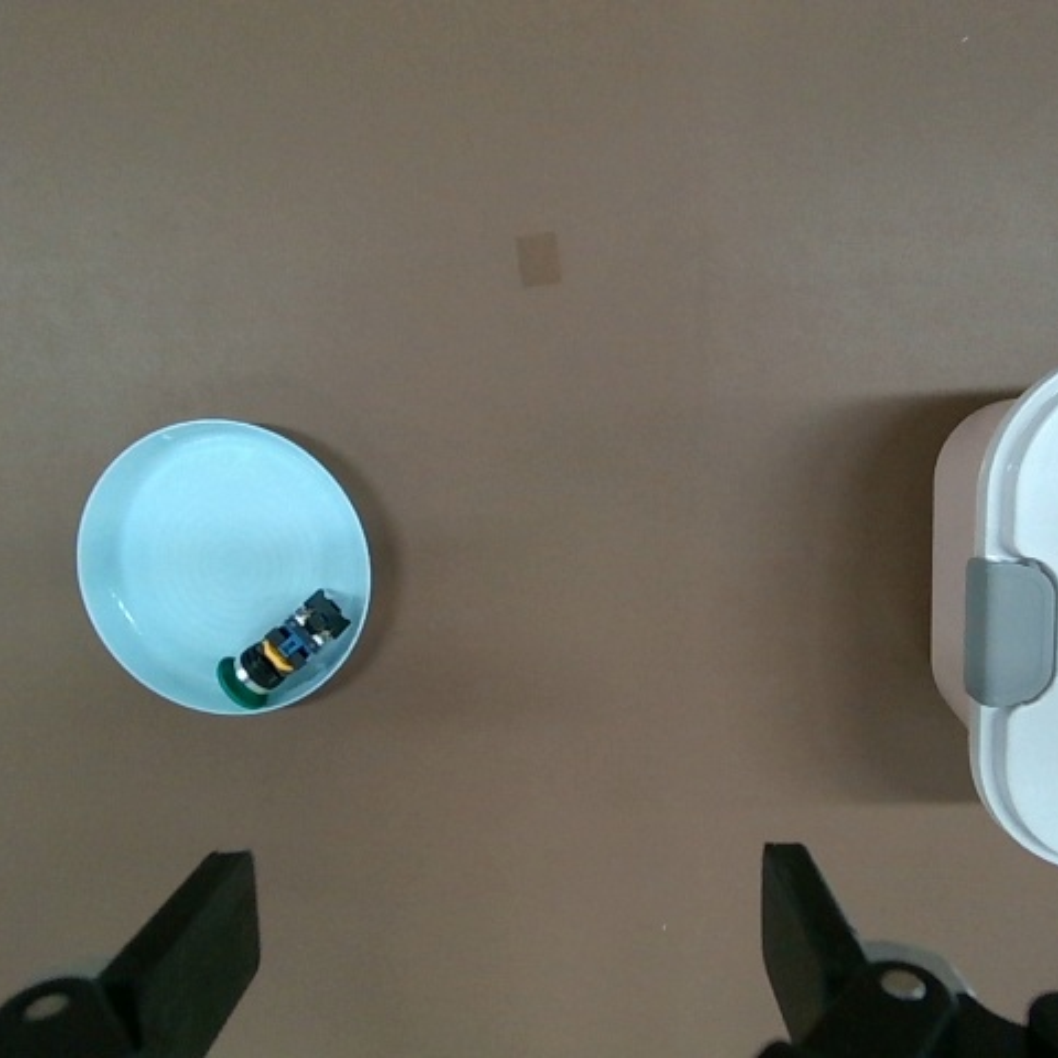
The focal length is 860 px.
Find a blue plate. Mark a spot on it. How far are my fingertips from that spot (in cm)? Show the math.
Where the fingertips would meet: pixel (515, 861), depth ≈ 16.4 cm
Blue plate: pixel (217, 523), depth ≈ 53.8 cm
Forward = object depth − fingertip depth = 53.8 − 16.4 = 37.4 cm
Right of the fingertips ≈ -21.2 cm
Down from the fingertips ≈ -7.2 cm
Straight-line distance = √(forward² + right² + down²) = √(37.4² + (-21.2)² + (-7.2)²) = 43.6 cm
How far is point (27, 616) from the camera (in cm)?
55.7
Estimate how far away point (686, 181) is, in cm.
48.4
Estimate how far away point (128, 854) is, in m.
0.58
